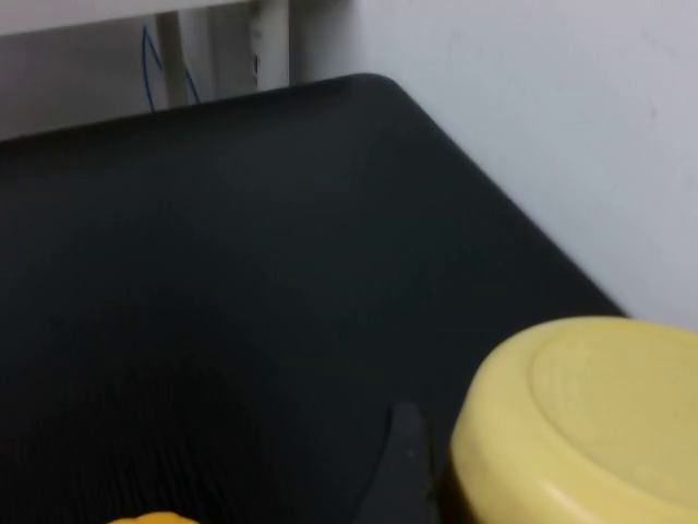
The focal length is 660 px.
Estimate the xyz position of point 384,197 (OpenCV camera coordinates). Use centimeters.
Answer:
(2.9, -5.2, 45.7)

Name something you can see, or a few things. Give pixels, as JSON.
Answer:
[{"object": "cup", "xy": [589, 426]}]

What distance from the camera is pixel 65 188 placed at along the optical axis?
438 mm

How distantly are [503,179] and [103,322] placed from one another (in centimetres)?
30.9

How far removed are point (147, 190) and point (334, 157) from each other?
0.135 m

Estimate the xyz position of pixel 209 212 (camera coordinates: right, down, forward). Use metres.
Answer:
(-0.086, -0.039, 0.430)

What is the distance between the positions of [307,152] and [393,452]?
0.408 meters

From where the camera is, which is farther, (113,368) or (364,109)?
(364,109)

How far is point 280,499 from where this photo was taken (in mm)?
307

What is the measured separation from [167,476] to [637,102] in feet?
1.081

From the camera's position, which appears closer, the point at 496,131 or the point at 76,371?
the point at 76,371

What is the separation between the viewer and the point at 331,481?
31.0 centimetres

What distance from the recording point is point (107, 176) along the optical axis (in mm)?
448

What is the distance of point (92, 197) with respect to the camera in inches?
17.05

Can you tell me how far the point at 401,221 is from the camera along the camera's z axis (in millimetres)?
440

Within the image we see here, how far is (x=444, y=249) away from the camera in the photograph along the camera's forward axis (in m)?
0.425

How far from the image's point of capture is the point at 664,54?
36.1 centimetres
